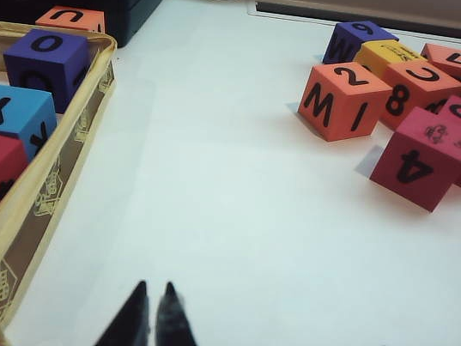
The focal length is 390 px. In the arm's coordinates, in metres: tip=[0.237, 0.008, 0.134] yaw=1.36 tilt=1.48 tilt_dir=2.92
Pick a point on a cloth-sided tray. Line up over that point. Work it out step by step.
Cloth-sided tray: at (50, 200)
Spot straight below the gripper: below the image
Error right in the image ≈ -0.075 m
Error up in the image ≈ 0.123 m
Image right, in the arm's axes = (cos(yaw), sin(yaw)) = (cos(1.36), sin(1.36)) = (0.209, 0.978)
Image up, in the arm's axes = (-sin(yaw), cos(yaw)) = (-0.978, 0.209)
Move = error right × image right + error up × image up = -0.075 × (0.209, 0.978) + 0.123 × (-0.978, 0.209) = (-0.136, -0.048) m
New position = tip + move = (0.237, 0.008) + (-0.136, -0.048) = (0.101, -0.040) m
Length of the move = √((-0.136)² + (-0.048)²) = 0.144 m
Lined up to begin with (within 0.02 m)? 0.144 ≥ 0.02, so no
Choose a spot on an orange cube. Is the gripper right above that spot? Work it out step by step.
Orange cube: at (341, 101)
Spot straight below the gripper: below the image
Error right in the image ≈ 0.137 m
Error up in the image ≈ 0.234 m
Image right, in the arm's axes = (cos(yaw), sin(yaw)) = (cos(1.36), sin(1.36)) = (0.209, 0.978)
Image up, in the arm's axes = (-sin(yaw), cos(yaw)) = (-0.978, 0.209)
Move = error right × image right + error up × image up = 0.137 × (0.209, 0.978) + 0.234 × (-0.978, 0.209) = (-0.200, 0.183) m
New position = tip + move = (0.237, 0.008) + (-0.200, 0.183) = (0.037, 0.191) m
Length of the move = √((-0.200)² + 0.183²) = 0.271 m
Lined up (within 0.02 m)? 0.271 ≥ 0.02, so no
